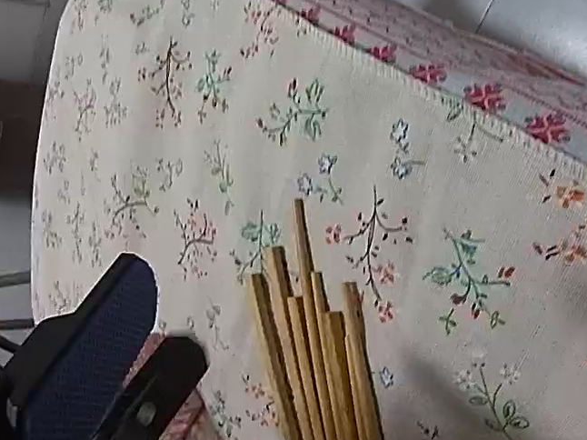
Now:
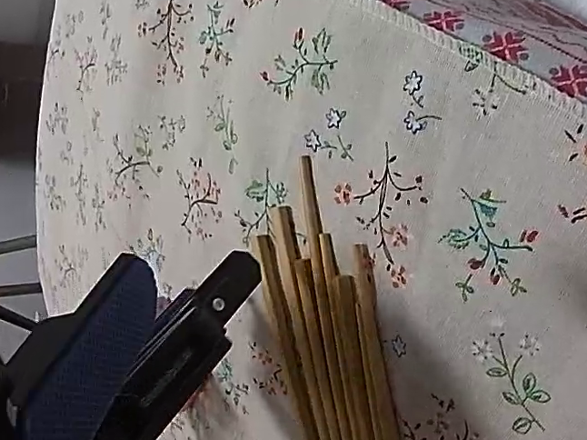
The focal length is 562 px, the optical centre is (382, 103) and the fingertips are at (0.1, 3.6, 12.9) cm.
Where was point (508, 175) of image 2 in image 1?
[487, 216]
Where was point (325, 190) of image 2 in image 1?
[317, 231]
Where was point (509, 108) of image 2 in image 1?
[488, 154]
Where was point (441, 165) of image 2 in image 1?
[425, 208]
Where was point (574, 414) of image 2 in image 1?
[552, 438]
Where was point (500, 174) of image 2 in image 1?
[479, 215]
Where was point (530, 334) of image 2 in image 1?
[509, 363]
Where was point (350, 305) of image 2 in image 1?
[340, 339]
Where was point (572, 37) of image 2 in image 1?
[547, 88]
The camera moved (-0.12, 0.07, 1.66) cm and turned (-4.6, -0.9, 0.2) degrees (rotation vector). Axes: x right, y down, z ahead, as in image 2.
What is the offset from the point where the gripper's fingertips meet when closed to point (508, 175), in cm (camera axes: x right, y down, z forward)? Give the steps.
Same point in image 1: (487, 216)
Lens distortion: small
With the camera's turn undone = (487, 216) rotated by (4.6, 0.9, -0.2) degrees = (495, 170)
Disparity in x = 495 - 508 = -13 px
Pixels from centre = 495 - 382 = 113 px
Depth = (focal length · move right - pixels from centre · move ahead) / disparity = (562 · (-0.12) - 113 · 1.66) / (-13) = (-67.44 - 187.58) / (-13) = -255.02 / (-13) = 19.6 cm
Right of the camera = (x - centre x) · depth / focal length = (508 - 382) · 19.6 / 562 = 4.4 cm
Down from the camera = (y - centre y) · depth / focal length = (175 - 103) · 19.6 / 562 = 2.5 cm
Offset = (right, down, depth) - fingertips = (4.4, 2.5, 19.6) - (0.1, 3.6, 12.9) = (4.3, -1.1, 6.7) cm
Between the fingers? no
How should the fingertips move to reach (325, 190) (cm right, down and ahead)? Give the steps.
Same point in image 1: (317, 231)
Lens distortion: small
With the camera's turn undone = (317, 231) rotated by (4.6, 0.9, -0.2) degrees = (327, 184)
Disparity in y = 184 - 190 = -6 px, too small to triangulate
Depth by eye ≈ 25.8 cm
Right of the camera = (x - centre x) · depth / focal length = (325 - 382) · 25.8 / 562 = -2.6 cm
Down from the camera = (y - centre y) · depth / focal length = (190 - 103) · 25.8 / 562 = 4.0 cm
Offset = (right, down, depth) - fingertips = (-2.6, 4.0, 25.8) - (0.1, 3.6, 12.9) = (-2.7, 0.4, 12.9) cm
Between the fingers? no
